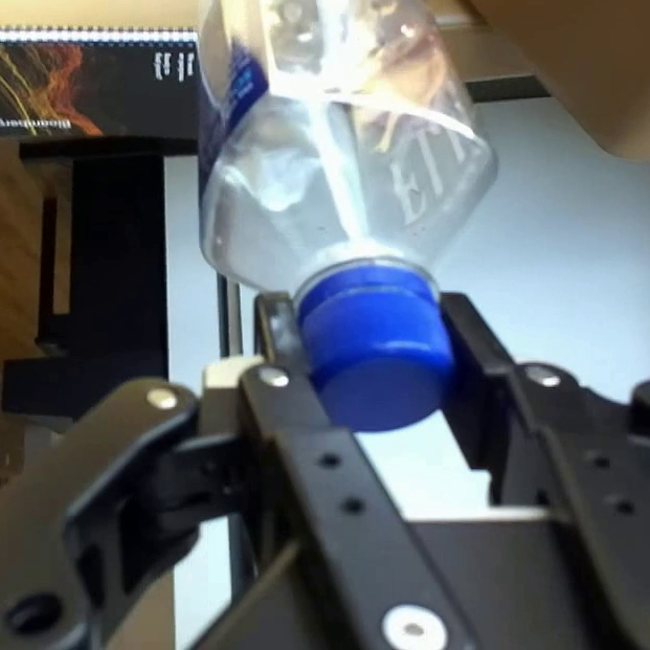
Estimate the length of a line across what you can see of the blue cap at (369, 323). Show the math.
Real size: about 3.4 cm
Opposite edges: (355, 267), (397, 427)
Apparent size = sqrt((397 - 355)^2 + (427 - 267)^2) = 165 px
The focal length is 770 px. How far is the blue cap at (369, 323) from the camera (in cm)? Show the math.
Distance = focal length * real size / apparent size = 770 * 3.4 / 165 = 15.9 cm
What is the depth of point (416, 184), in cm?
17.3
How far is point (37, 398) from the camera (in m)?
1.935
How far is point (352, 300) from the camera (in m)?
0.153
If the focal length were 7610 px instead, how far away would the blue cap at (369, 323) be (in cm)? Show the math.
Distance = focal length * real size / apparent size = 7610 * 3.4 / 165 = 156.8 cm
